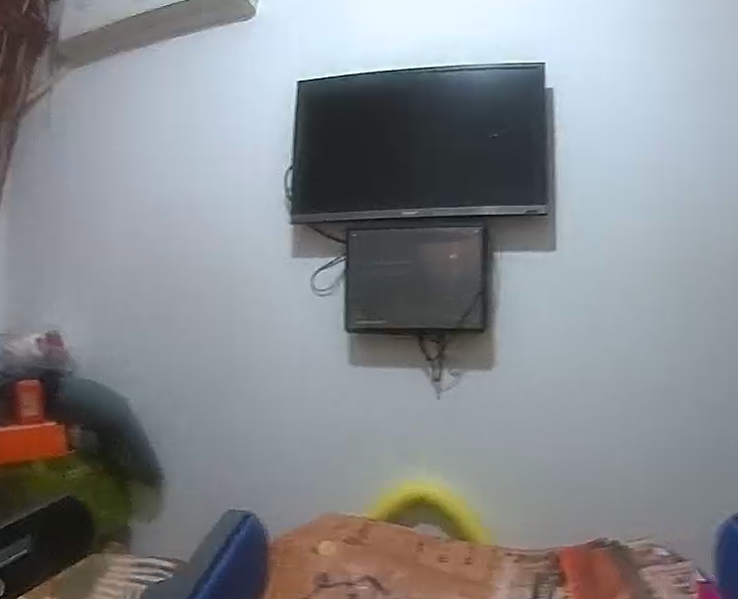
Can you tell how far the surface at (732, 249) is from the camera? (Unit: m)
about 1.461 metres
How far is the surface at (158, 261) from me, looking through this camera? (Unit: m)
about 1.943 metres
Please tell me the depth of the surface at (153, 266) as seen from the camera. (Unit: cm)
about 194.8 centimetres
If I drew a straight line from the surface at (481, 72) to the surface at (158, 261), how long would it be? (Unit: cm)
about 115.8 centimetres
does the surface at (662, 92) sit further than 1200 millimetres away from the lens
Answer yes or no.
yes
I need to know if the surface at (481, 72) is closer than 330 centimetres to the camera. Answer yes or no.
yes
